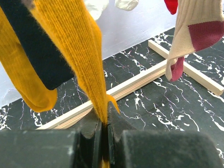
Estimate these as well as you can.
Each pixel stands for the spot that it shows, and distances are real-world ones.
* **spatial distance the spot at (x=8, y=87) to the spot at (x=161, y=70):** 46 cm.
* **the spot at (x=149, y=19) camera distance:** 52 cm.
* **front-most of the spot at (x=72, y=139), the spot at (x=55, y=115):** The spot at (x=72, y=139).
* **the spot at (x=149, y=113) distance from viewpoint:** 37 cm.
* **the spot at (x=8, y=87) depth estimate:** 45 cm.
